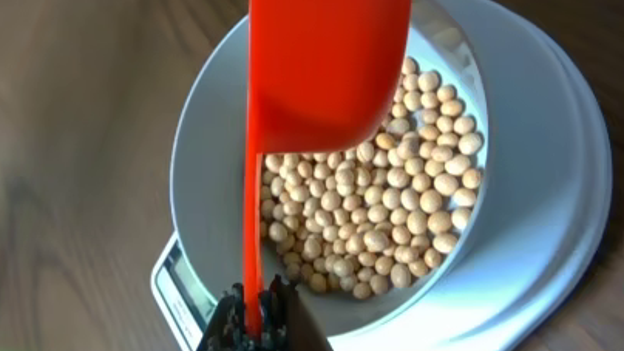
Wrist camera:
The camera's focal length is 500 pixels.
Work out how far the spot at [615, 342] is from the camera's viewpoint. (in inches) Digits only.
7.3
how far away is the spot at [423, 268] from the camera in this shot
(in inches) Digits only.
7.0
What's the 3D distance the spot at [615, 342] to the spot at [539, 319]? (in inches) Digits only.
1.1
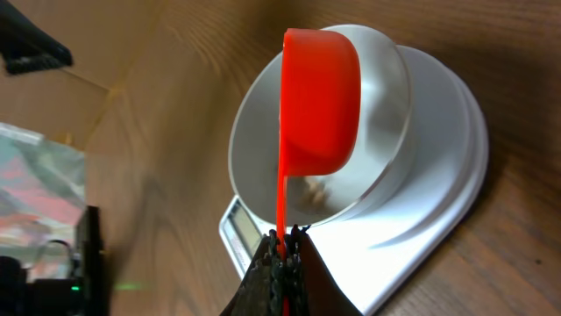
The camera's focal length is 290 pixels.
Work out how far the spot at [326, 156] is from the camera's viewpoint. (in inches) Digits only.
4.1
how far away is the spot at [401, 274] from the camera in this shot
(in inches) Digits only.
6.3
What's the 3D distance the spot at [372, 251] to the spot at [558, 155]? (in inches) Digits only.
4.3
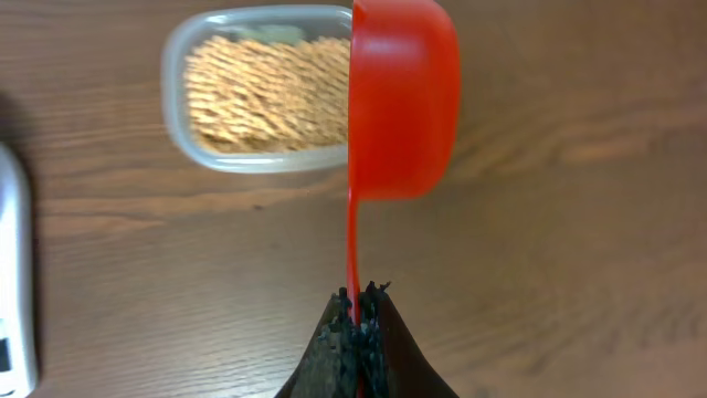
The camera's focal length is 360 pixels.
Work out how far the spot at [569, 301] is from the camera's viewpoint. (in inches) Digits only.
13.0
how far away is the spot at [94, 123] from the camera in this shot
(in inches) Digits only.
12.2
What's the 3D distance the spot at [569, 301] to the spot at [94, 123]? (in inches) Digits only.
18.0
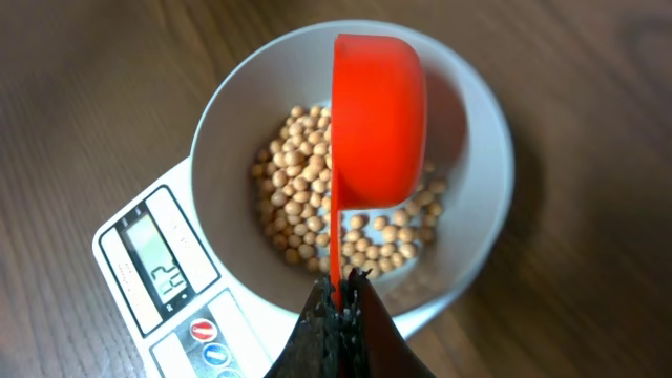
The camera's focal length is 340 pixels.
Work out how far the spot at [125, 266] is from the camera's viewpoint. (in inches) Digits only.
7.7
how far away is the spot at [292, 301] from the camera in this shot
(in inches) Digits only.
4.8
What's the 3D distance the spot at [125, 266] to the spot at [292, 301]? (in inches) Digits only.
5.1
